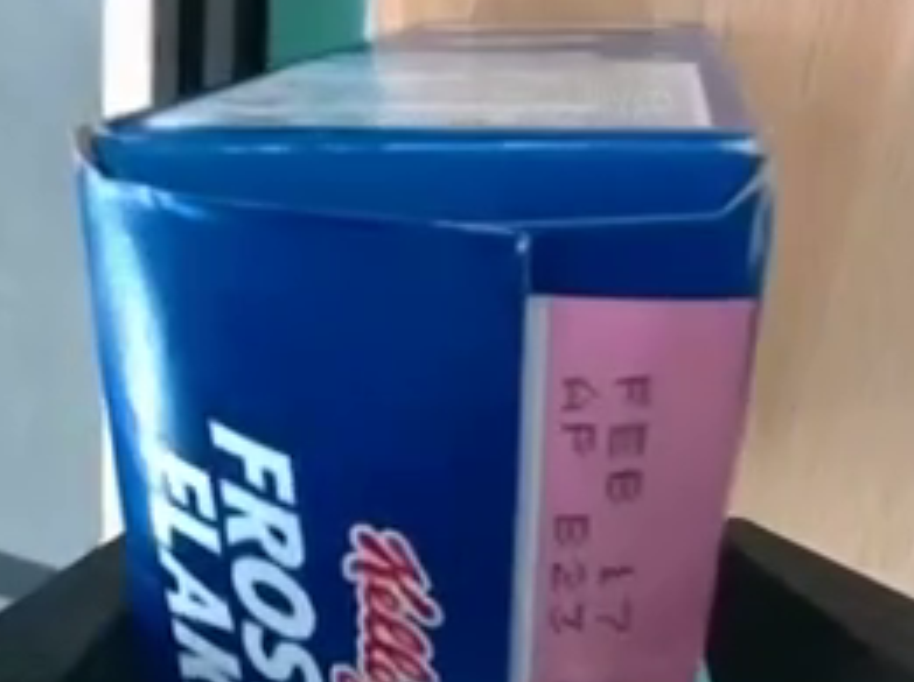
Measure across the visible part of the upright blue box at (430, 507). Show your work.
Actual span: about 3.9 cm
Edge pixels: (124, 507), (726, 507)
Span in pixels = 726 - 124 = 602 px
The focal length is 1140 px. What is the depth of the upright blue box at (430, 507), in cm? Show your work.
Distance from the camera = focal length * actual span / span in pixels = 1140 * 3.9 / 602 = 7.4 cm
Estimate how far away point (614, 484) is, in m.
0.068
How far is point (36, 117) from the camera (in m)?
1.215
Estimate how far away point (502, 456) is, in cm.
6.7
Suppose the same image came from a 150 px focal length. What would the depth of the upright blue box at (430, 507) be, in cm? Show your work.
Distance from the camera = focal length * actual span / span in pixels = 150 * 3.9 / 602 = 1.0 cm
